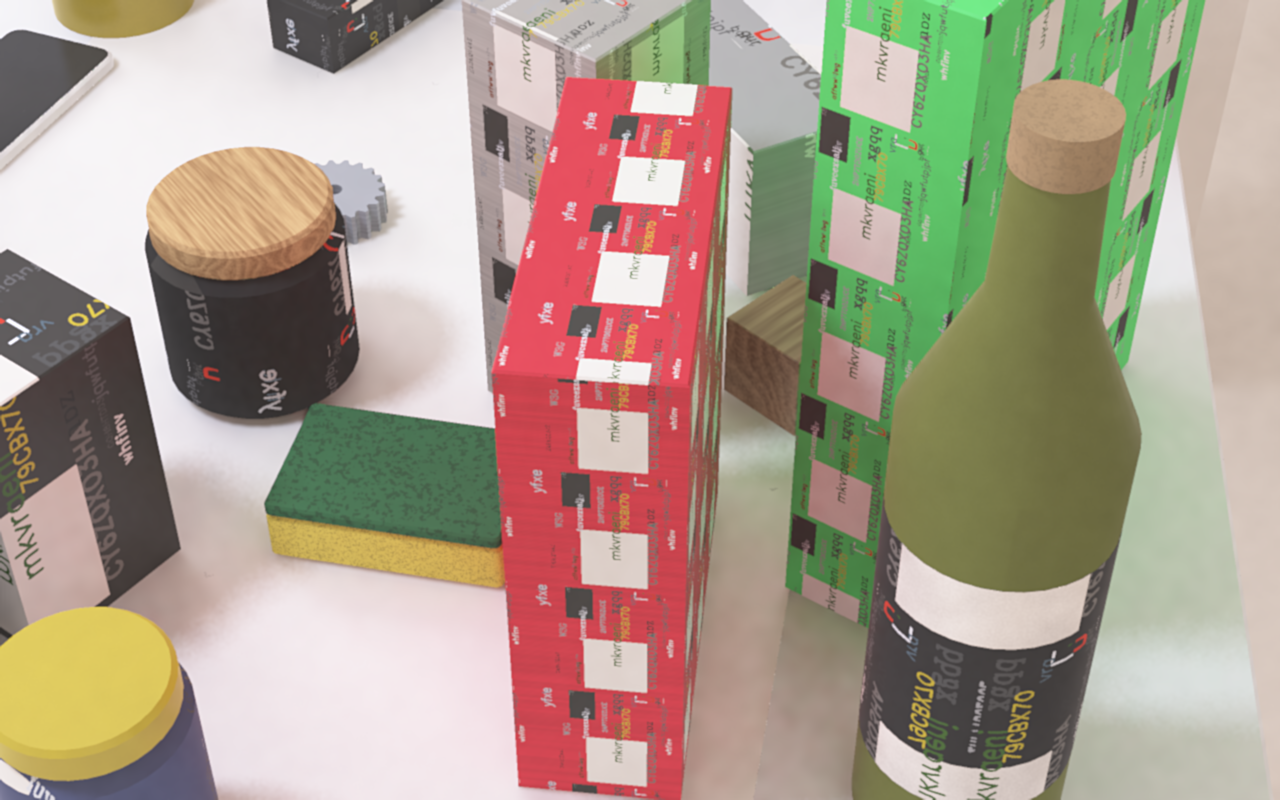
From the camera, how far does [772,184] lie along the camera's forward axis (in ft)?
3.04

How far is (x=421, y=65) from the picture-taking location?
111.4 cm

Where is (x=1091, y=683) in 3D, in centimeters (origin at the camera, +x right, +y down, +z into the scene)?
(17.6, 11.0, 79.0)

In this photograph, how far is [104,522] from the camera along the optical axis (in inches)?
31.28

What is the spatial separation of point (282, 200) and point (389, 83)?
0.25 m

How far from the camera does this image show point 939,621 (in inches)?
25.27

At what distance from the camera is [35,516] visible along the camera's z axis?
760mm

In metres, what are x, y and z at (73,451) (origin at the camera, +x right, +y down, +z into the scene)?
(-0.213, 0.019, 0.763)

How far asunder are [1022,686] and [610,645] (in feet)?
0.46

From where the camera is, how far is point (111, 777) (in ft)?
2.13

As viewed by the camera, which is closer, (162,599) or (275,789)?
(275,789)

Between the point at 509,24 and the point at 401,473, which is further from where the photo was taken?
the point at 401,473

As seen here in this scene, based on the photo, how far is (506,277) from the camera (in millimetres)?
858

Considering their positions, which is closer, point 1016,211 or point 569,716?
point 1016,211

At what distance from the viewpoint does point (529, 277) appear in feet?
2.13

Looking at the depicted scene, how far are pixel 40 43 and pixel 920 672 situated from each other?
2.234 ft

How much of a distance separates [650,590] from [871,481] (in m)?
0.12

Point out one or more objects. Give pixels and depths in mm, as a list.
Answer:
- box (614, 434): 626 mm
- bottle (1005, 491): 598 mm
